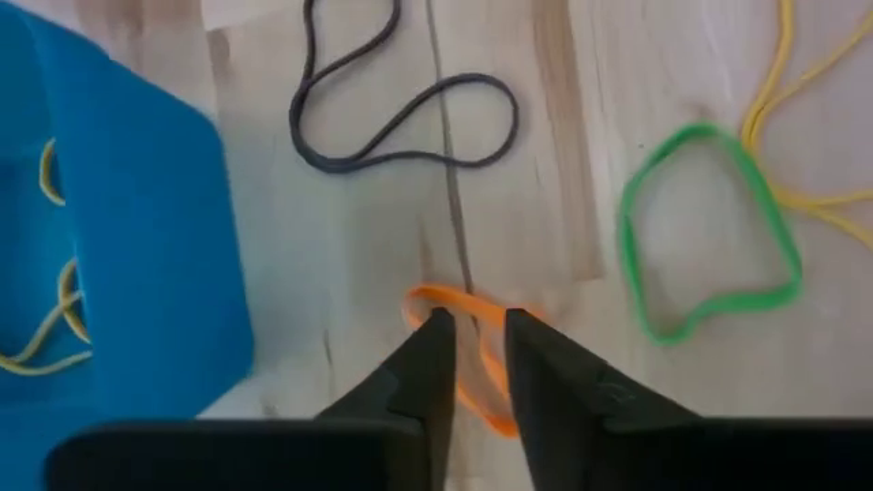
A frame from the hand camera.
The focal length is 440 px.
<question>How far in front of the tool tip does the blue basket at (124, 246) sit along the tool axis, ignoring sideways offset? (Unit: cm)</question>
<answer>1.2</answer>
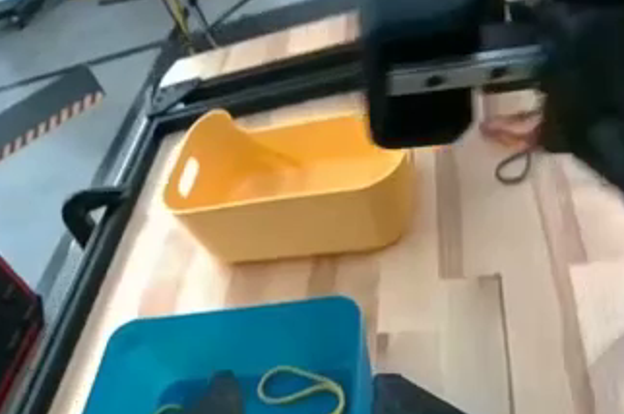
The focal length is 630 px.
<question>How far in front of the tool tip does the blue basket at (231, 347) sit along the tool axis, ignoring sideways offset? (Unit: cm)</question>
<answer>31.3</answer>
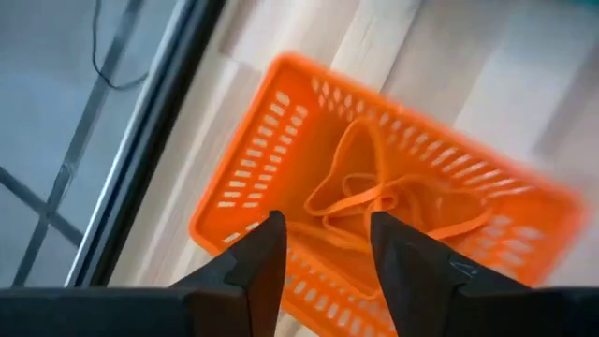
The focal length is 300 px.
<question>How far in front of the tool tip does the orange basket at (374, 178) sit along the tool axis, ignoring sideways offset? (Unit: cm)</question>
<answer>8.0</answer>
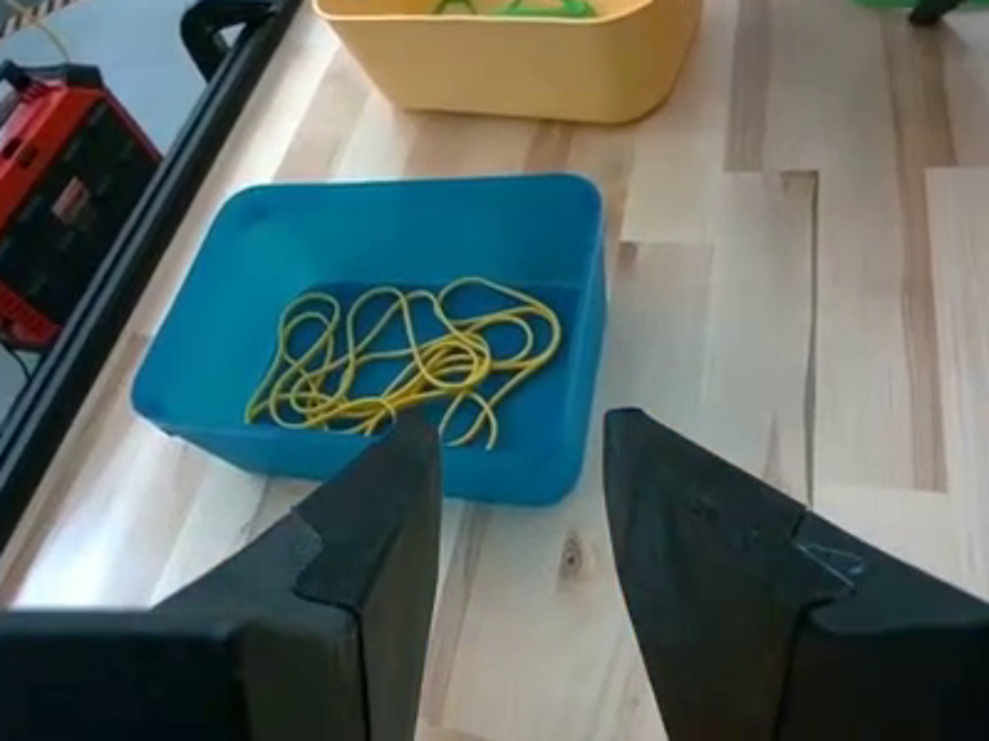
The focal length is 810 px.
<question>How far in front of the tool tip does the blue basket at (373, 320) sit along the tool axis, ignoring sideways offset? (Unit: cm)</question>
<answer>27.6</answer>
